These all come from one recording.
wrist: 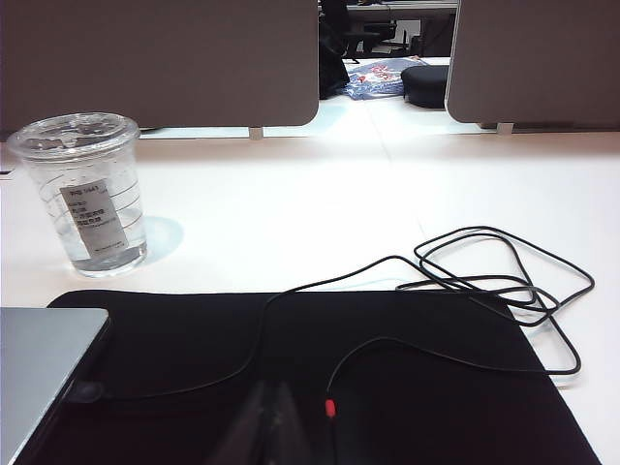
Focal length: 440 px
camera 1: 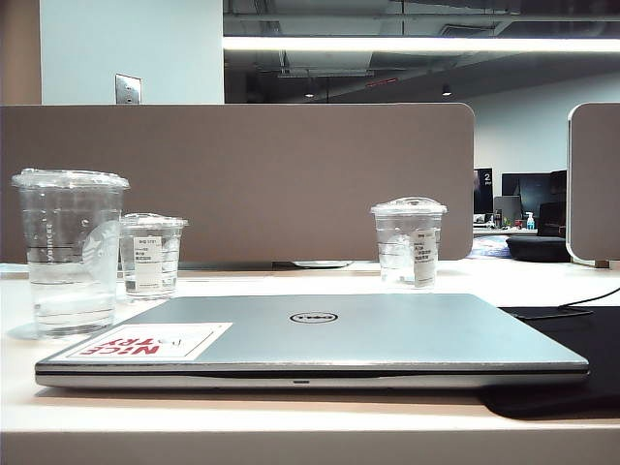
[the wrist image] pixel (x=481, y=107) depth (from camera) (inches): 26
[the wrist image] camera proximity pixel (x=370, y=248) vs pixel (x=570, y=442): pixel (x=570, y=442)
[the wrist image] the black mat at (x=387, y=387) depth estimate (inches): 11
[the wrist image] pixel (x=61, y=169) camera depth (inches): 13
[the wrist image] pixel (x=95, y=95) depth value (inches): 26
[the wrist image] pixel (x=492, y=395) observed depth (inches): 10
